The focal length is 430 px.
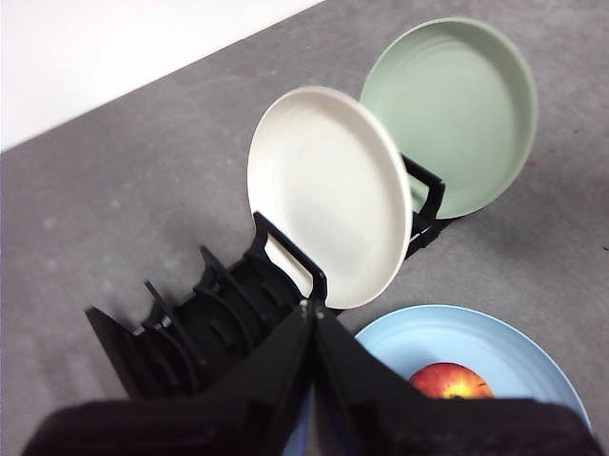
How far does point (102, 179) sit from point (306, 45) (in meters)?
0.413

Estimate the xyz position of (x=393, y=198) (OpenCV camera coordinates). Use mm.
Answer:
(66, -25, 349)

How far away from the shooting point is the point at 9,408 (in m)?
0.397

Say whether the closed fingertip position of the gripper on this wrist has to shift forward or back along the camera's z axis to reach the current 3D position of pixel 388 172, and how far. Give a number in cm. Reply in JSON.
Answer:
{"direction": "forward", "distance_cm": 21.1}

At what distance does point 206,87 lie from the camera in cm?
70.6

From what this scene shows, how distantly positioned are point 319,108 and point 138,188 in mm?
304

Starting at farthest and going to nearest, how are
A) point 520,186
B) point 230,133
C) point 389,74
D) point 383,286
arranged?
point 230,133
point 520,186
point 389,74
point 383,286

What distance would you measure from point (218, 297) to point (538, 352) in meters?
0.287

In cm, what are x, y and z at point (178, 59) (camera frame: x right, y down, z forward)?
(-22.7, -28.9, 74.1)

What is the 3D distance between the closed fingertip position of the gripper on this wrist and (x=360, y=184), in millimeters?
260

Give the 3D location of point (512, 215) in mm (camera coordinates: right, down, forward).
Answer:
(225, -15, 487)

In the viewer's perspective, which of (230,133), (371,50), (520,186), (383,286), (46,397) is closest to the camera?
(383,286)

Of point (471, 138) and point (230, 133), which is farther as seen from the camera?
point (230, 133)

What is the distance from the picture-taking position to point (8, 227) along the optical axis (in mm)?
545

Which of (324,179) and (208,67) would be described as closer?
(324,179)

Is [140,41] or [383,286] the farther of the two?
[140,41]

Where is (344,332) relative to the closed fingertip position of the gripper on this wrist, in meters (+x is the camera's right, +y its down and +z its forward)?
(0.008, -0.001, -0.025)

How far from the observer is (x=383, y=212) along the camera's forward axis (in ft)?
1.194

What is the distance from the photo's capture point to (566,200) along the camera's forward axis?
49.0cm

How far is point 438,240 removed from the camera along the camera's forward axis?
0.476 meters

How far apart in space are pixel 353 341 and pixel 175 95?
68.7 cm

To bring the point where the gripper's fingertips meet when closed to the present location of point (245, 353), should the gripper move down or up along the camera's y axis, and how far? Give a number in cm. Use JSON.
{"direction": "down", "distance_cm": 8.8}

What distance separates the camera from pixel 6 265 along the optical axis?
507 mm

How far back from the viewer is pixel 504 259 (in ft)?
1.477

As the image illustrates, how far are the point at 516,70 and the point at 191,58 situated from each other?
0.555 m

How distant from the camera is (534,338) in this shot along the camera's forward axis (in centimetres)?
39.4

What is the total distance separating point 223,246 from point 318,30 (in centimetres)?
49.3
